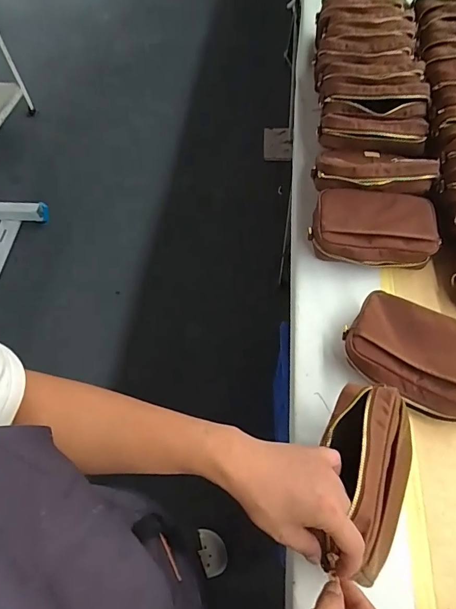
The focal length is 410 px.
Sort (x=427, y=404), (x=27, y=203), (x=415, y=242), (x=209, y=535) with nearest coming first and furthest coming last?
(x=427, y=404), (x=415, y=242), (x=209, y=535), (x=27, y=203)

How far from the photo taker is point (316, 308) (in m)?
0.632

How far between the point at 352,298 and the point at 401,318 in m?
0.095

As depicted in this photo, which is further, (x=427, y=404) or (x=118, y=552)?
(x=427, y=404)

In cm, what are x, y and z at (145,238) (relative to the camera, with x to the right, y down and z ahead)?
(-35.0, -28.1, 173.7)

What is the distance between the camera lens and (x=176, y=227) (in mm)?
1702

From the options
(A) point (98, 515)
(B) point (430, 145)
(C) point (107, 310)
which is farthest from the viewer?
(C) point (107, 310)

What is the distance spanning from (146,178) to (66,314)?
0.699 meters

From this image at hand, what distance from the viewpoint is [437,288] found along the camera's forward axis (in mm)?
652

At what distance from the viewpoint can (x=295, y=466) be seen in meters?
0.362

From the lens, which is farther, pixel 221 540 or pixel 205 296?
pixel 205 296

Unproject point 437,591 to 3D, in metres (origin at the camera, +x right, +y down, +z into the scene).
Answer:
(0.228, 0.312, 0.448)

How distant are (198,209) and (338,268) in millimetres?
1067

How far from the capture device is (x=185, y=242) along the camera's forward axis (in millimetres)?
1746

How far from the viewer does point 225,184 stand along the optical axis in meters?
1.799

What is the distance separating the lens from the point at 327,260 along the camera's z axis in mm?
674

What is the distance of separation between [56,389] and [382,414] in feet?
1.062

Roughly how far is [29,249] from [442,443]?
5.346ft

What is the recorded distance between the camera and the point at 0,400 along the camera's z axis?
30.4cm

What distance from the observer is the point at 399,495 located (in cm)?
46.6

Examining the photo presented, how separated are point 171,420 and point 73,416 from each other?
0.283ft

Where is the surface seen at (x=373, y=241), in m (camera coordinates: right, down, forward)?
(0.220, -0.095, 0.618)

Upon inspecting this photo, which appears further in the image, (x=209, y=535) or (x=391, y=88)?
(x=209, y=535)
